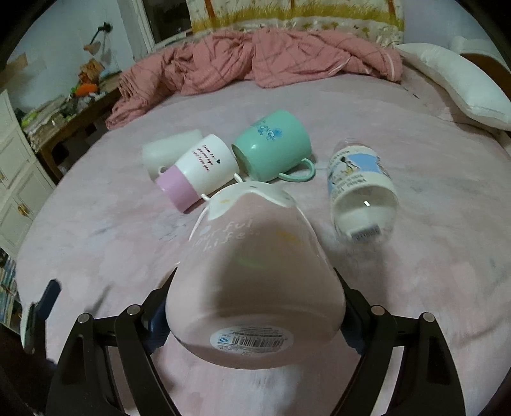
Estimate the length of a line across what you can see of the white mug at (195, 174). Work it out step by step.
Real span ≈ 10.6 cm
Edges: (167, 195), (230, 149)
Span in the image = √((230 - 167)² + (195 - 149)²) = 78 px
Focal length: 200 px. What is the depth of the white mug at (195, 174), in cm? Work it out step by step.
Distance from the camera = focal length × real span / span in the image = 200 × 10.6 / 78 = 27.2 cm
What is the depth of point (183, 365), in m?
0.141
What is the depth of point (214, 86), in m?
0.703
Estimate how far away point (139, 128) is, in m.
0.620
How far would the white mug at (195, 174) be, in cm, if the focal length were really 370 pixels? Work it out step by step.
Distance from the camera = focal length × real span / span in the image = 370 × 10.6 / 78 = 50.3 cm
